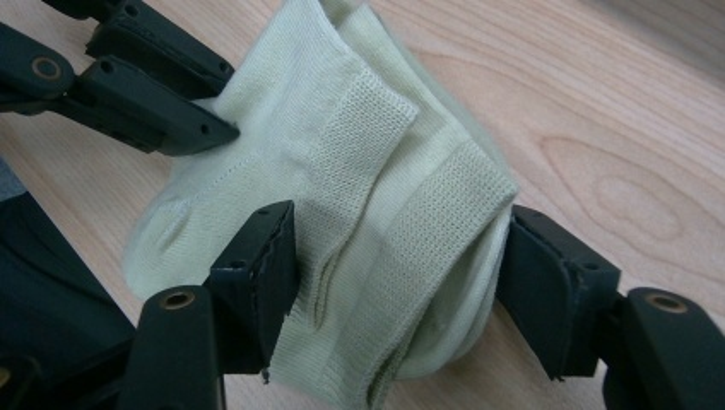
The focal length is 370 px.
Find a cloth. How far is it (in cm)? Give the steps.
Location: (361, 144)
Edge pixels: (237, 140), (491, 303)
Apparent size = sqrt((491 - 237)^2 + (303 - 140)^2) = 302 px
Actual size ≈ 7.4 cm
Depth = focal length * actual size / apparent size = 370 * 7.4 / 302 = 9.1 cm
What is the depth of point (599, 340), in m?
0.066
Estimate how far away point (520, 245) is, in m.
0.081
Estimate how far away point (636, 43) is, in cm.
11.6
